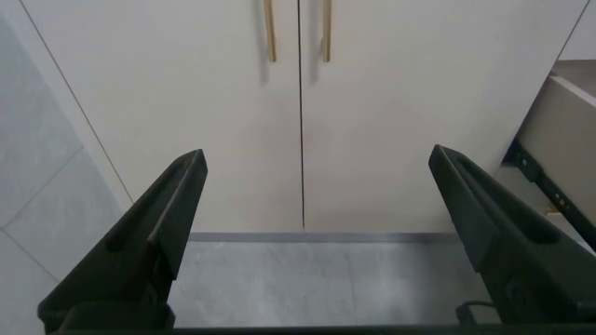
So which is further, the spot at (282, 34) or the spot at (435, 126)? The spot at (435, 126)
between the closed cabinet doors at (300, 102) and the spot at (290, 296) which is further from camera The spot at (290, 296)
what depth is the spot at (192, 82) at 51.9 cm
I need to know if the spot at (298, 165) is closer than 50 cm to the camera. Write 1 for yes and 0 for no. 0
